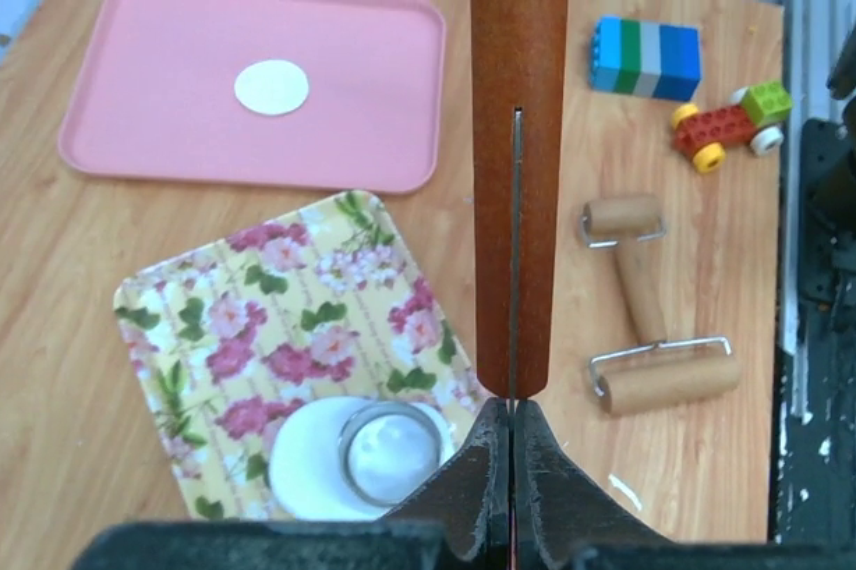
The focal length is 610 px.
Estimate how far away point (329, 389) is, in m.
0.446
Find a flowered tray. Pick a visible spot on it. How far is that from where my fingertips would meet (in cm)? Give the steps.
Where the fingertips would meet: pixel (511, 411), depth ≈ 14.9 cm
Flowered tray: pixel (287, 317), depth ≈ 46.3 cm
Ahead = object depth − fingertip depth = 46.3 − 14.9 = 31.4 cm
Right of the fingertips ≈ -17.5 cm
Down from the fingertips ≈ -3.6 cm
Straight-line distance = √(ahead² + right² + down²) = √(31.4² + (-17.5)² + (-3.6)²) = 36.1 cm
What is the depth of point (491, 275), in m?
0.106
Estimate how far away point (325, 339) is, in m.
0.459
